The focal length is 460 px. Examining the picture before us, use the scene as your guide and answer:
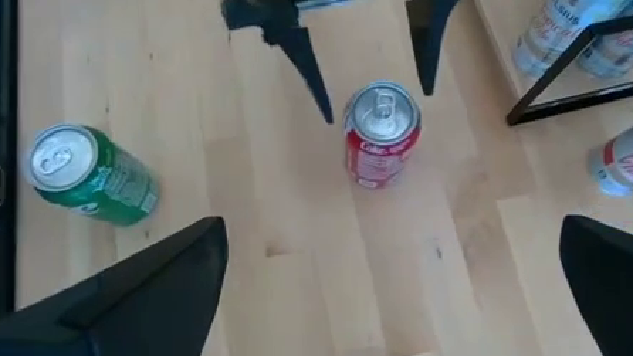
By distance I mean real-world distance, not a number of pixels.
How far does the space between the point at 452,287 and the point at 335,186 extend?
5.91 inches

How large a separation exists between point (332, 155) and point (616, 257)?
0.401m

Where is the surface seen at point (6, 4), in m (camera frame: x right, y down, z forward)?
(-0.354, -0.199, 0.547)

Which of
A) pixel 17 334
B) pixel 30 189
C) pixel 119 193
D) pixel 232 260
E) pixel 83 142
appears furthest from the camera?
pixel 30 189

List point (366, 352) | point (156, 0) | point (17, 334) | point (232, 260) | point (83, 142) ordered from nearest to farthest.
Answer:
point (17, 334)
point (83, 142)
point (366, 352)
point (232, 260)
point (156, 0)

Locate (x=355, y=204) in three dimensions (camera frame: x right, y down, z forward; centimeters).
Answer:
(4.0, 2.7, 46.6)

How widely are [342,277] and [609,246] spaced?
372 mm

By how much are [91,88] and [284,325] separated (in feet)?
1.070

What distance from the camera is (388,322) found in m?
0.435

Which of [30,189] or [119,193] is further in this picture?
[30,189]

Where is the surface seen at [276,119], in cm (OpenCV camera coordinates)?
(-4.2, -6.2, 49.5)

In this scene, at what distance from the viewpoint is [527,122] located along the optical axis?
18.89 inches

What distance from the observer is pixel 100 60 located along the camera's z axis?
0.525 meters

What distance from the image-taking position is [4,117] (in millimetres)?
507

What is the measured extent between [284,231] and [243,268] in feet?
0.171

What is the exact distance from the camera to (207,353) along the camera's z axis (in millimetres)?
437

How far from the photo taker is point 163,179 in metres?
0.484

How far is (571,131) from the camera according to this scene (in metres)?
0.475

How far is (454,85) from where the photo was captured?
19.53 inches

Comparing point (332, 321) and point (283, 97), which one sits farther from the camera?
point (283, 97)

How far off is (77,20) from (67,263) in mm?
274

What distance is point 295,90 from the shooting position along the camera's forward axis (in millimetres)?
503

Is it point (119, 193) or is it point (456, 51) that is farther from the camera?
point (456, 51)
